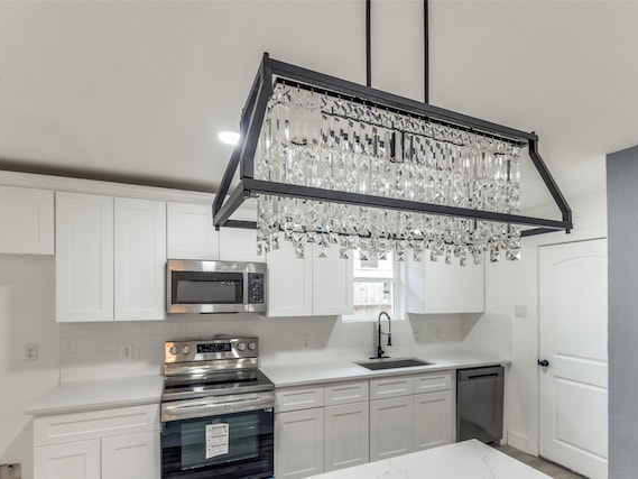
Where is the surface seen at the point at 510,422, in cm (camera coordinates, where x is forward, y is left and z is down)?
(392, -189, 180)

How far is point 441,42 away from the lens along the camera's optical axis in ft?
4.20

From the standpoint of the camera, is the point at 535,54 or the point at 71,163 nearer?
the point at 535,54

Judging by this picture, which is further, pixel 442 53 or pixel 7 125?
pixel 7 125

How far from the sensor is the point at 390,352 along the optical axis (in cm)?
401

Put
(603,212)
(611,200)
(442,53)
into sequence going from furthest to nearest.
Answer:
1. (603,212)
2. (611,200)
3. (442,53)

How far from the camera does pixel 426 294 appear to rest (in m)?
3.92

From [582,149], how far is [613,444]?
67.1 inches

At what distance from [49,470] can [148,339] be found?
3.26 feet

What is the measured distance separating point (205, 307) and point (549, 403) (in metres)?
3.12

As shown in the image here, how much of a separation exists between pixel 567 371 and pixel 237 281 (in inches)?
115

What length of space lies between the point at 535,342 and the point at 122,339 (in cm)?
356

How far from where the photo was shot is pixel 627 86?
1.53m

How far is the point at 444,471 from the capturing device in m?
1.70

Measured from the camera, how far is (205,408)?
2.66 metres

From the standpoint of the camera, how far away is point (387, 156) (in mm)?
1204

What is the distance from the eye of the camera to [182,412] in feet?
8.52

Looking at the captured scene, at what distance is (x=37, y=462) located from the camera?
2372 mm

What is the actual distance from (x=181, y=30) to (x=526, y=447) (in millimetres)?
4316

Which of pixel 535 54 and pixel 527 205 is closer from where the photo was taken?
pixel 535 54

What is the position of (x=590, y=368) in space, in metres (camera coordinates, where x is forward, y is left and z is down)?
(3.23, -2.22, 1.05)

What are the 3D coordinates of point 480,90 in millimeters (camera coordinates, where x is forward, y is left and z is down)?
(1593, -647, -597)

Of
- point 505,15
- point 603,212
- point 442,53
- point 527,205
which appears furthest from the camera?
point 527,205
